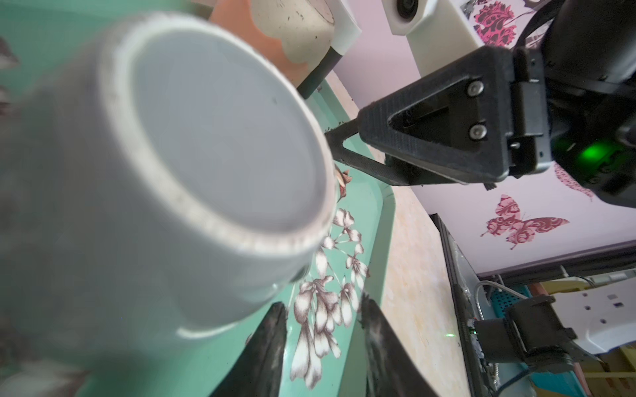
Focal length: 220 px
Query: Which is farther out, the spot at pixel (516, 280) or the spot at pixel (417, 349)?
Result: The spot at pixel (516, 280).
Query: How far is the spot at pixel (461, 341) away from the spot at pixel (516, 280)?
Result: 440mm.
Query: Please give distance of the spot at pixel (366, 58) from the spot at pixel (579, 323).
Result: 579mm.
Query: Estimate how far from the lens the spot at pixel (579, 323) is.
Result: 320mm.
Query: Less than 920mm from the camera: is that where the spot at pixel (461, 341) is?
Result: Yep.
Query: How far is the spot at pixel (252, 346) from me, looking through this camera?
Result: 68mm.
